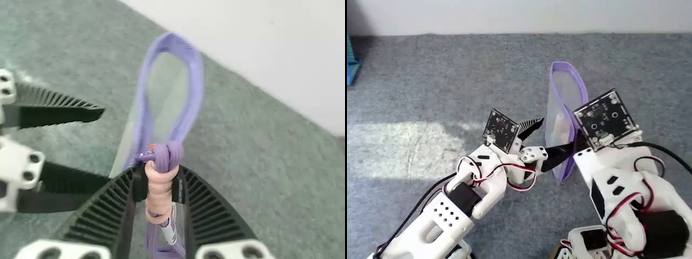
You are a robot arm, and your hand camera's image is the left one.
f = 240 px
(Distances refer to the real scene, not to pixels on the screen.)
point (125, 69) to point (306, 201) straight line - 401 millimetres
point (242, 61) depth (from camera) - 510 millimetres
point (306, 201) or point (16, 232) nearer camera - point (16, 232)
which farther point (307, 160) or point (125, 69) - point (307, 160)
point (137, 38) camera distance - 468 millimetres
estimated depth of point (135, 24) - 485 millimetres
